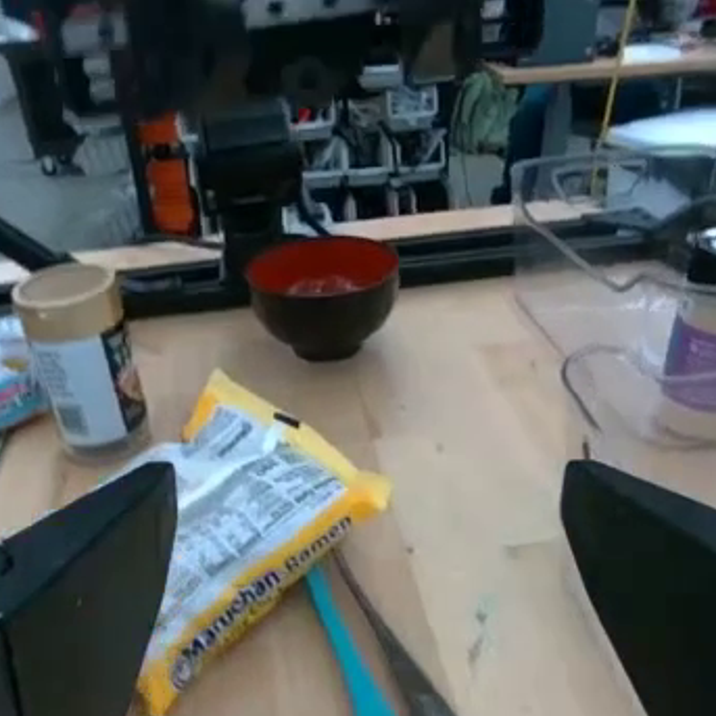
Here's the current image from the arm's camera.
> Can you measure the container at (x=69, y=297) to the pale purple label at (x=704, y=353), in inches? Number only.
13.6
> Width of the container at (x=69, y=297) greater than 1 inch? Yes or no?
Yes
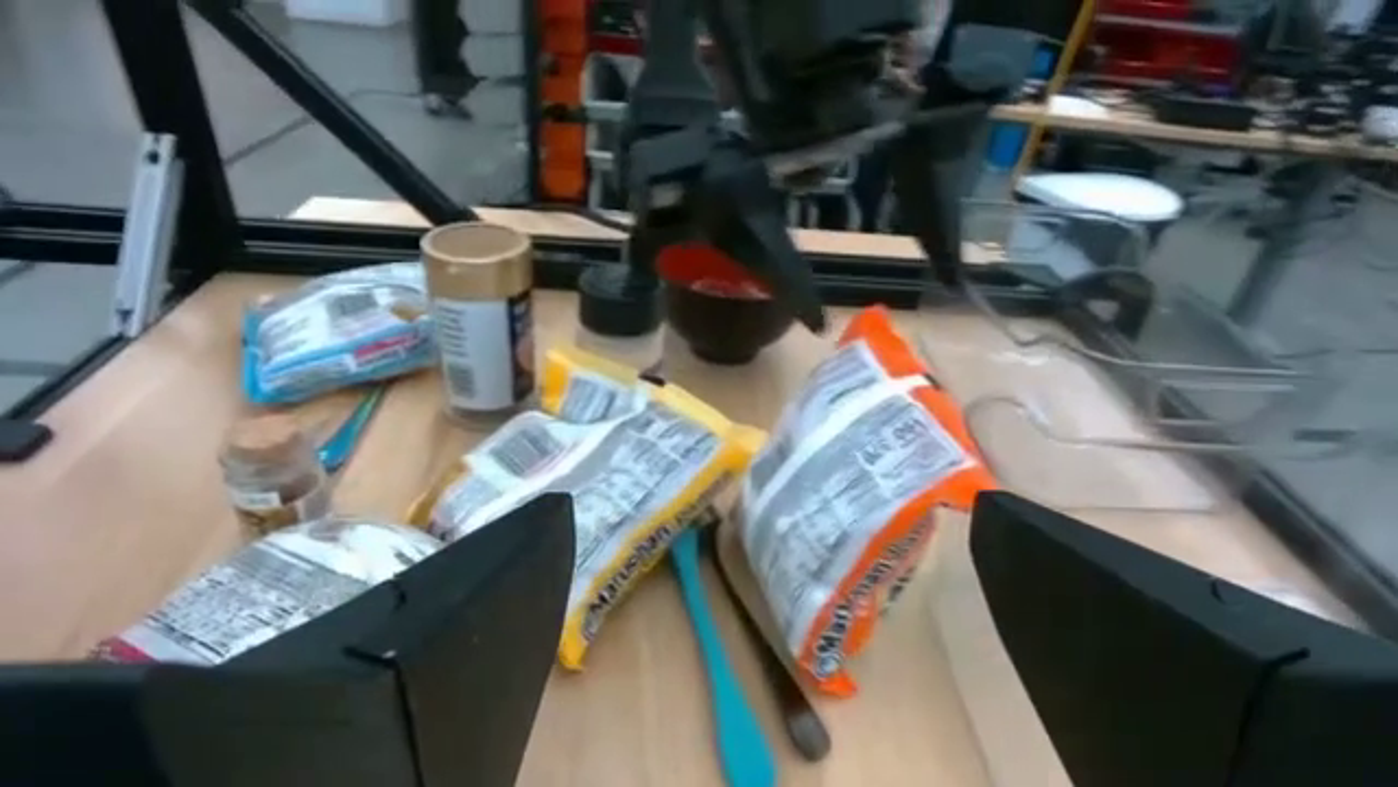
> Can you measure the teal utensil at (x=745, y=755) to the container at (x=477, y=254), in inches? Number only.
10.8
